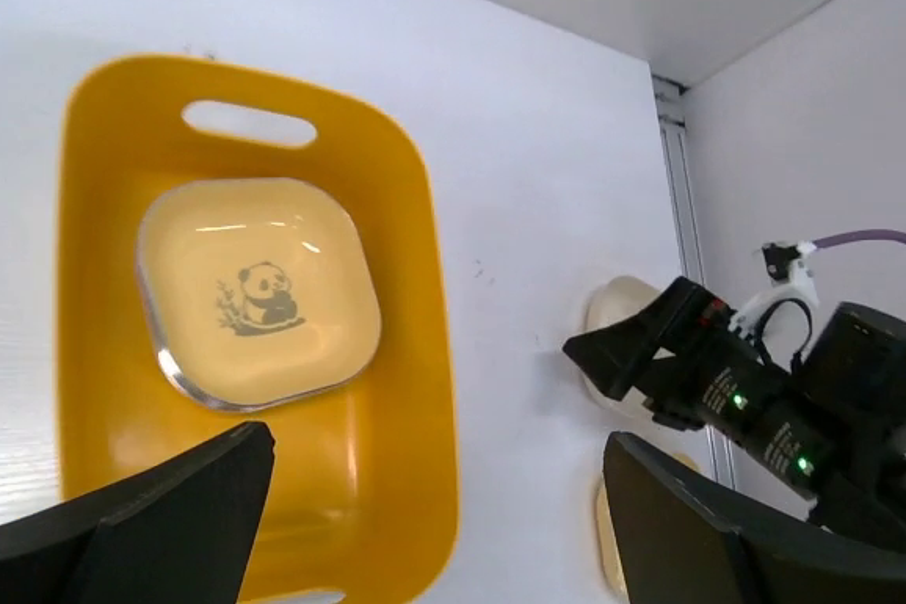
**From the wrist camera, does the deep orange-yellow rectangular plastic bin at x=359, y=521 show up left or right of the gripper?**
Easy: left.

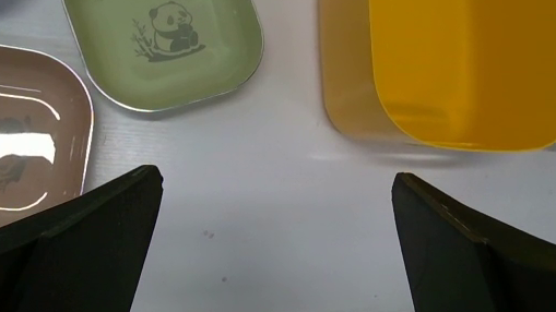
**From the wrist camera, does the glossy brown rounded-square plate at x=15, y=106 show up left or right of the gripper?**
Easy: left.

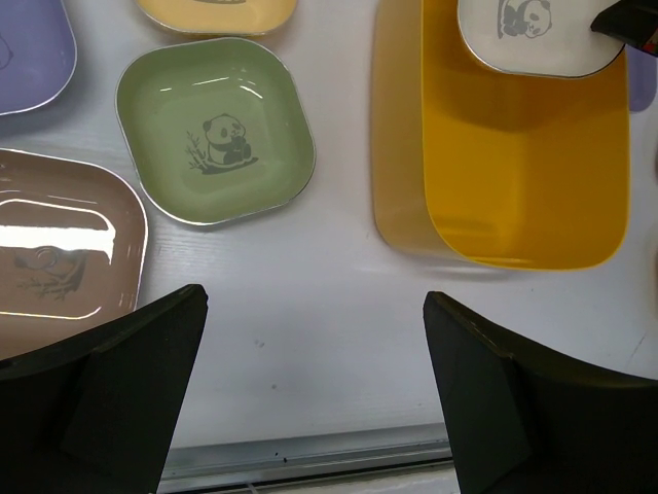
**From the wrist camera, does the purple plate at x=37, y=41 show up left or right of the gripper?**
Easy: left.

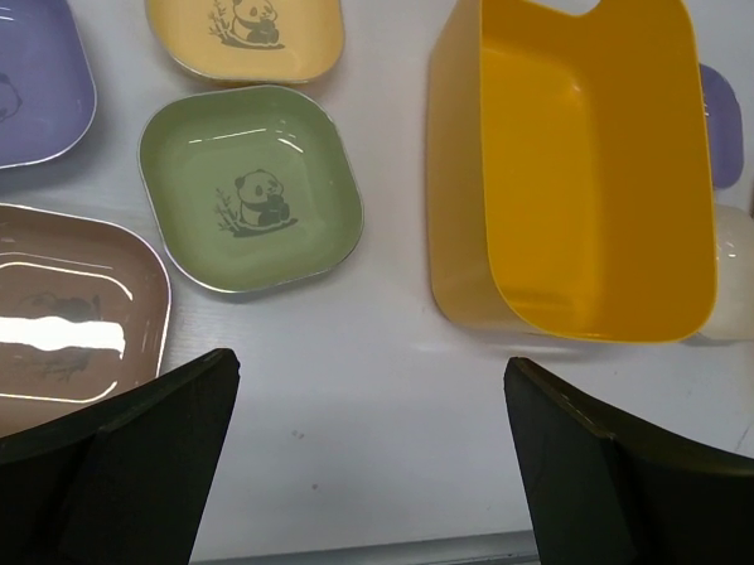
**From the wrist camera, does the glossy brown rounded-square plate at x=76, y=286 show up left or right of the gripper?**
Easy: left.

